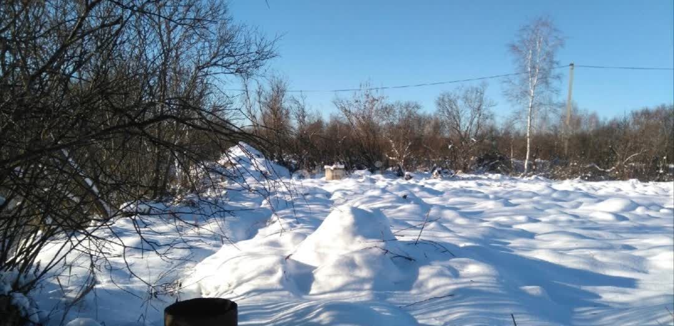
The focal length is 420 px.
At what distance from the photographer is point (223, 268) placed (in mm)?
3838

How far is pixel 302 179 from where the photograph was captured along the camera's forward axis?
12688 mm

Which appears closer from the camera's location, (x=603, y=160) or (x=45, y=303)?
(x=45, y=303)

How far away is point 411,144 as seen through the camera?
660 inches

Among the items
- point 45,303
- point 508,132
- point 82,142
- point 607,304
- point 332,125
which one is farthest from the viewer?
point 508,132

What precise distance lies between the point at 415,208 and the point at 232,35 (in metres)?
4.60

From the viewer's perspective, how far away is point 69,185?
269cm

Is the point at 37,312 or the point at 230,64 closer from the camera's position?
the point at 37,312

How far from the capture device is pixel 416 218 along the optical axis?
6.46 meters

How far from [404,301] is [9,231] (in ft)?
9.40

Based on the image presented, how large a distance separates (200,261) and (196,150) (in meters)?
1.74

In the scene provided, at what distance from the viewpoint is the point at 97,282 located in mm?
3637

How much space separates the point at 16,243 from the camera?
2924 mm

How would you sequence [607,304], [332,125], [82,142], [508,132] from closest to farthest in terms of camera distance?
1. [82,142]
2. [607,304]
3. [332,125]
4. [508,132]

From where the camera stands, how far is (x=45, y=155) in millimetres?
2107

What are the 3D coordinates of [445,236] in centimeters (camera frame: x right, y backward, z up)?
(129, -498, -87)

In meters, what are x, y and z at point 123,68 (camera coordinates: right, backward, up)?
(-1.75, -3.44, 0.78)

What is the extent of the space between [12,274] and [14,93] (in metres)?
1.28

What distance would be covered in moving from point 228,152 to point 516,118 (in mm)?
19462

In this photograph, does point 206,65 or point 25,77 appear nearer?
point 25,77

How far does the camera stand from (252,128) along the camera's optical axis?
11.0ft

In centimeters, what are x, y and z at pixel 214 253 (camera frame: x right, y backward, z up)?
(-145, -494, -106)

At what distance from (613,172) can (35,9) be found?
18.6 meters
